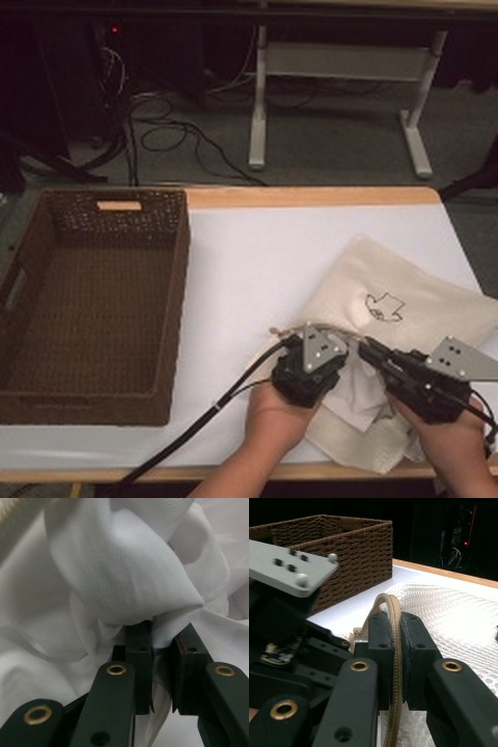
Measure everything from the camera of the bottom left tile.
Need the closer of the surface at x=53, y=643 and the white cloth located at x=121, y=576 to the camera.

The white cloth located at x=121, y=576

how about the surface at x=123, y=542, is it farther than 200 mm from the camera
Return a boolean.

False

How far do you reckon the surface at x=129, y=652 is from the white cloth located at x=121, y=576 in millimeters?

25 mm

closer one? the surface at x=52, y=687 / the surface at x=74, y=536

The surface at x=74, y=536

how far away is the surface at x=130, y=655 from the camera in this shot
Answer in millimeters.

76 mm

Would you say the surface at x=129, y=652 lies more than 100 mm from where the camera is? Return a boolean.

False

